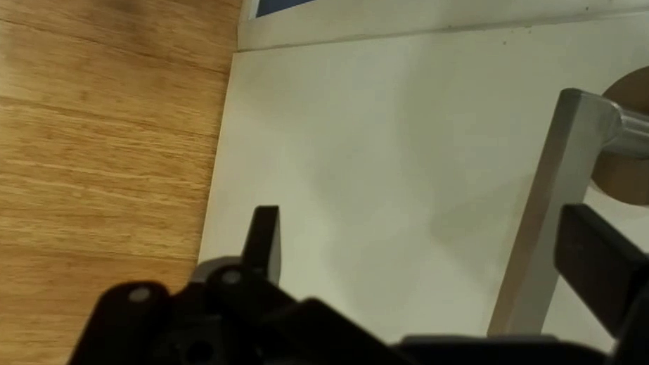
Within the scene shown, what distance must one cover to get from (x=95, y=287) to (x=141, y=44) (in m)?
0.510

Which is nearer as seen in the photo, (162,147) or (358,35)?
(358,35)

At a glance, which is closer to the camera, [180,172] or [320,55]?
[320,55]

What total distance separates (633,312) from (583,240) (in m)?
0.052

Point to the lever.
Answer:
(543, 212)

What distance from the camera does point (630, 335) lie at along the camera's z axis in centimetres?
8.9

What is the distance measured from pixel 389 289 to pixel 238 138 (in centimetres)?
58.7

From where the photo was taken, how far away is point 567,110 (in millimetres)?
208

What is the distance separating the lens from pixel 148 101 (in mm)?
1043

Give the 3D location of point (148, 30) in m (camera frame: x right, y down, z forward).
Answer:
(-0.349, -0.302, 1.011)

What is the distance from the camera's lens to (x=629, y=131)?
0.217 metres

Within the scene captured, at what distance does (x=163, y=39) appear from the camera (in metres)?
1.026

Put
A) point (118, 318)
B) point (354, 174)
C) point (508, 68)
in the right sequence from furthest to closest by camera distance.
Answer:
point (354, 174), point (508, 68), point (118, 318)

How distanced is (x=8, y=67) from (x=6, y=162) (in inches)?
6.88

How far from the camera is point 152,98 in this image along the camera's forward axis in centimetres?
104.4

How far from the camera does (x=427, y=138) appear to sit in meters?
0.401

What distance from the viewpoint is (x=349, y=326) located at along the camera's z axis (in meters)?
0.092

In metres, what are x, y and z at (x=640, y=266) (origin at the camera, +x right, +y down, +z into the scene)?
(0.075, 0.020, 0.124)
